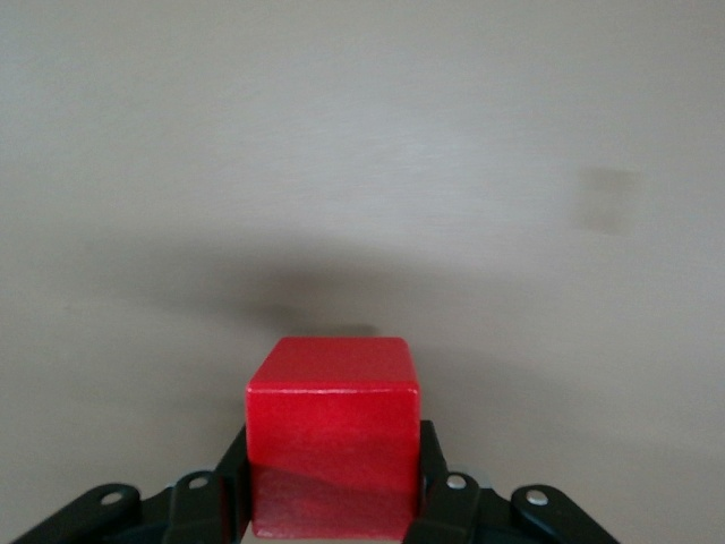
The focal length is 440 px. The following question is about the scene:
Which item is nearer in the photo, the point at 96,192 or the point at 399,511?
the point at 399,511

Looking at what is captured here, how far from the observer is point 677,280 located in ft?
0.685

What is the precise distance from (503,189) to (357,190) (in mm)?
67

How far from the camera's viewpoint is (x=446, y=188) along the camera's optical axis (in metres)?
0.200

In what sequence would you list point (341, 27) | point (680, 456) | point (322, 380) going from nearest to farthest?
point (322, 380)
point (341, 27)
point (680, 456)

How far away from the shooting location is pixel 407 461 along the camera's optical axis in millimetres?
125

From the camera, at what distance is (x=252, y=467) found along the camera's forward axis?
0.125 m

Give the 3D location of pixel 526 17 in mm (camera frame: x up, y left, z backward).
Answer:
(114, -70, -191)

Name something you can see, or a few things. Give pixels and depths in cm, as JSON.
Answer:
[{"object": "red block", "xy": [332, 436], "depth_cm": 12.3}]

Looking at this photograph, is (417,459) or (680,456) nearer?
(417,459)

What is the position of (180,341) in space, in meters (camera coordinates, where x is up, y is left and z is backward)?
(-0.030, 0.087, -0.206)

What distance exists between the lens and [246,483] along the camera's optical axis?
13.2 cm

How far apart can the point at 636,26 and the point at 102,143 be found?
243 mm

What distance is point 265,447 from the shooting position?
0.123 meters

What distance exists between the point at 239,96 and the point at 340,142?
0.159 ft

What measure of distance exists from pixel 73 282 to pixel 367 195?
0.141 metres

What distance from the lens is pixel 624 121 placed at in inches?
7.82

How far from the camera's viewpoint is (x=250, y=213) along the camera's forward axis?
19.9cm
